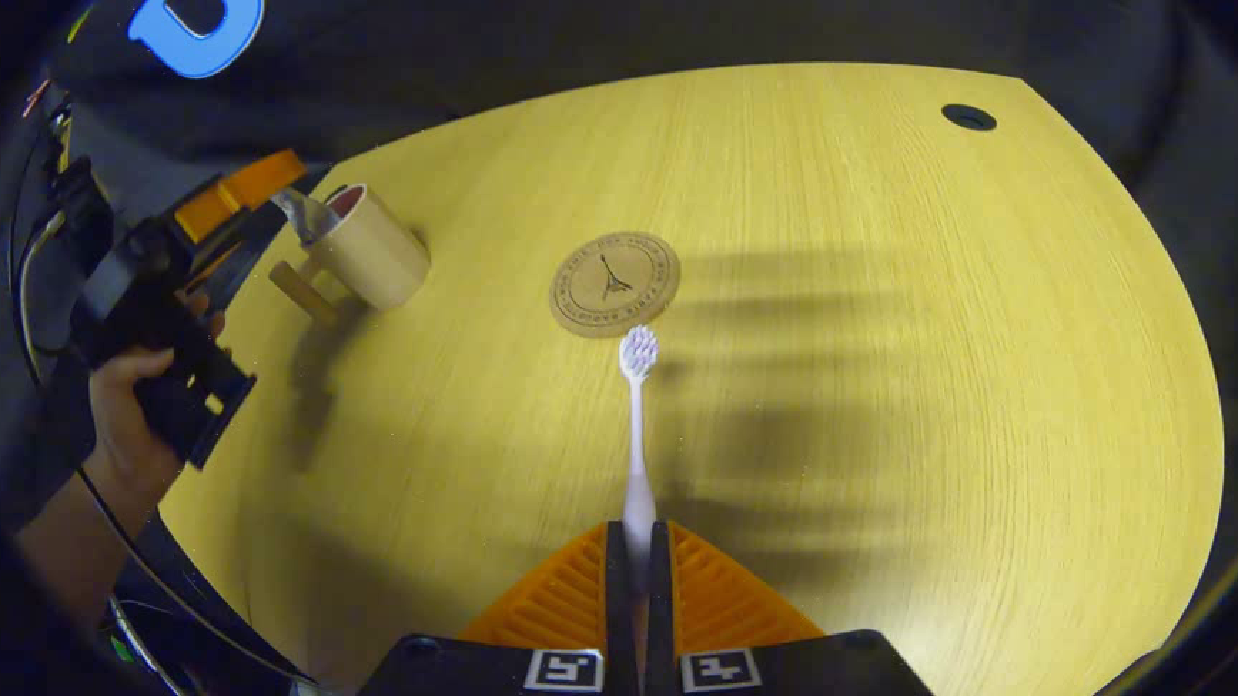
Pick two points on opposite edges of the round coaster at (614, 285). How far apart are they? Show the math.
Physical span ~ 9.4 cm
Opposite edges: (555, 314), (674, 252)
Apparent span = sqrt((674 - 555)**2 + (314 - 252)**2) = 134 px
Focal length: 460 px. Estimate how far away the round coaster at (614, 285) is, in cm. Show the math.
Distance from the camera = focal length * physical span / apparent span = 460 * 9.4 / 134 = 32.3 cm
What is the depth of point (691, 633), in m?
0.08
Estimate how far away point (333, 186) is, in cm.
64.1
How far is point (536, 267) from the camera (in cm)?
34.7
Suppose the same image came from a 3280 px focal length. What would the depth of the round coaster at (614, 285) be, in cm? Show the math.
Distance from the camera = focal length * physical span / apparent span = 3280 * 9.4 / 134 = 230.1 cm
